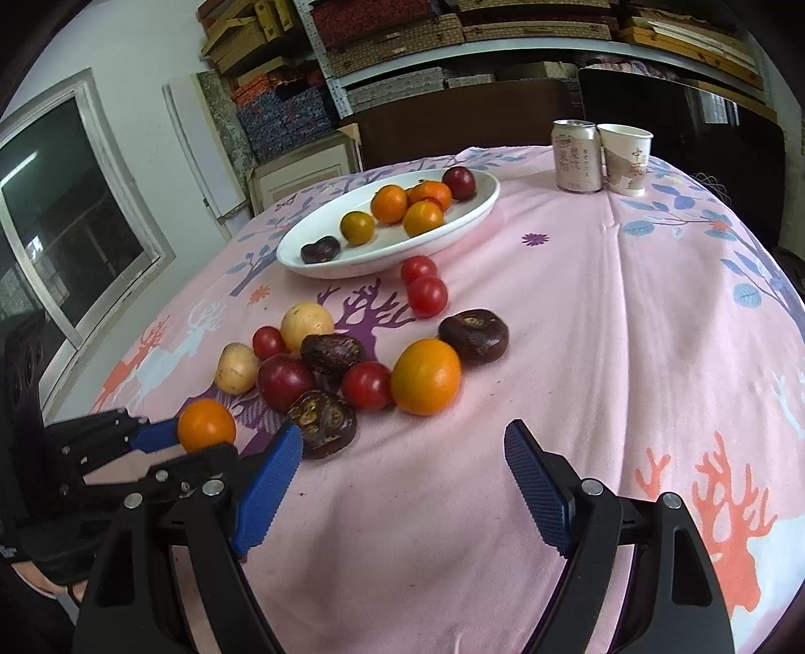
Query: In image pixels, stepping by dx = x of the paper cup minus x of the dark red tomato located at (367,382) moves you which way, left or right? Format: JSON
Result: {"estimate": "right"}
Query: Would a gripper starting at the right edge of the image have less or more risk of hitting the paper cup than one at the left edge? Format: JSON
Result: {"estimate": "more"}
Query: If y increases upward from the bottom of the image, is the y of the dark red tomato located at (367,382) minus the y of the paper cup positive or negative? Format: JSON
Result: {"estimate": "negative"}
